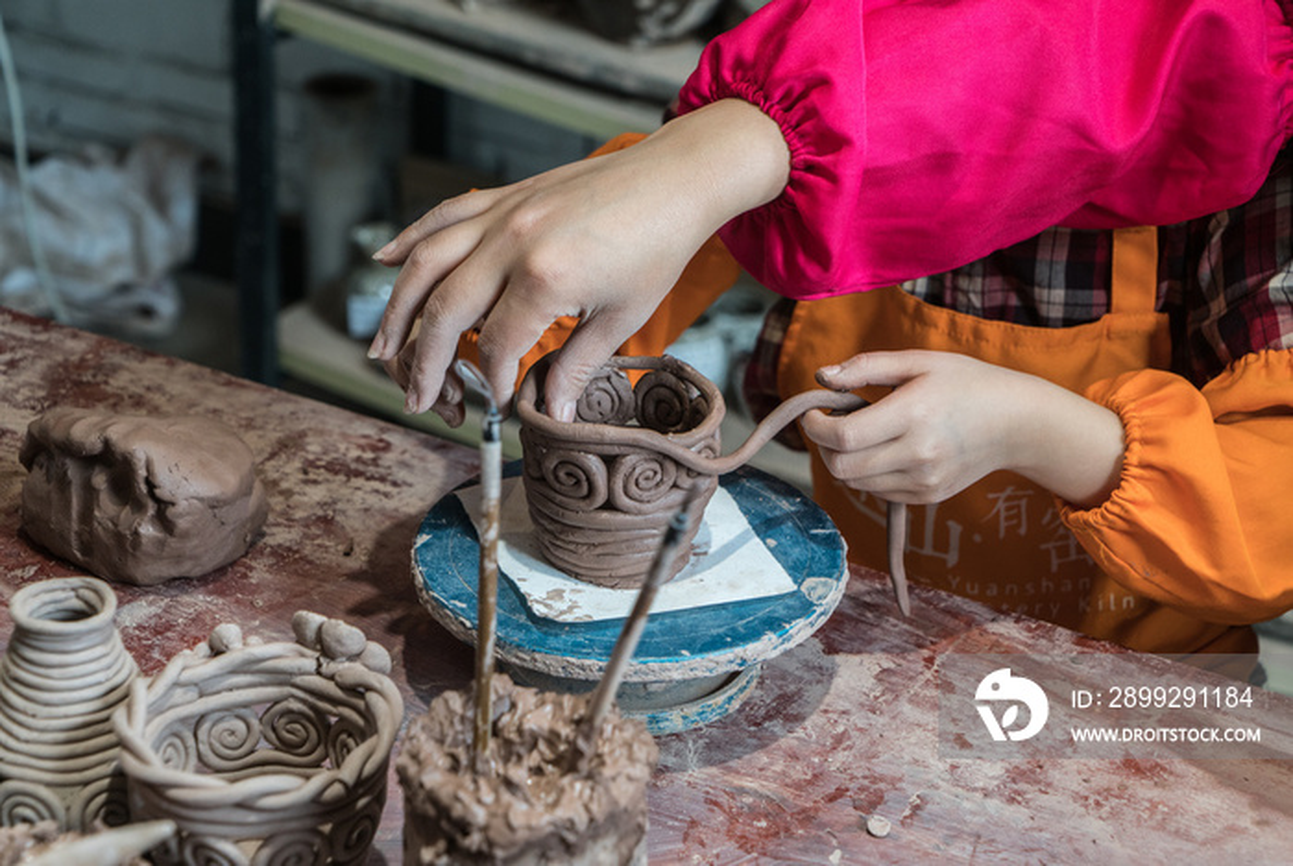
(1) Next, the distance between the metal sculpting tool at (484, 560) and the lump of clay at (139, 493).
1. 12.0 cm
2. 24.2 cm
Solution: 2. 24.2 cm
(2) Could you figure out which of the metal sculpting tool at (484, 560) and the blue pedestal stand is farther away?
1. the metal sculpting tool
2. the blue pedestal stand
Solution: 2. the blue pedestal stand
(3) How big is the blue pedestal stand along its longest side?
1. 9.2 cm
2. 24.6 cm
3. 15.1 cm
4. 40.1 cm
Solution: 3. 15.1 cm
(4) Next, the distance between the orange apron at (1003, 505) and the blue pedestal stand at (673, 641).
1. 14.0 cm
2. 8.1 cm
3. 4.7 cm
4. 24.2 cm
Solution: 4. 24.2 cm
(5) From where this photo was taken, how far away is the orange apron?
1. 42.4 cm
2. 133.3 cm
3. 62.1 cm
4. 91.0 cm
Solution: 4. 91.0 cm
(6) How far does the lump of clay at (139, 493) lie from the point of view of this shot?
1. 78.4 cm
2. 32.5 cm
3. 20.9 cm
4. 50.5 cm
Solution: 1. 78.4 cm
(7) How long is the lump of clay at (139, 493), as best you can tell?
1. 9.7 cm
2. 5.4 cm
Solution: 1. 9.7 cm
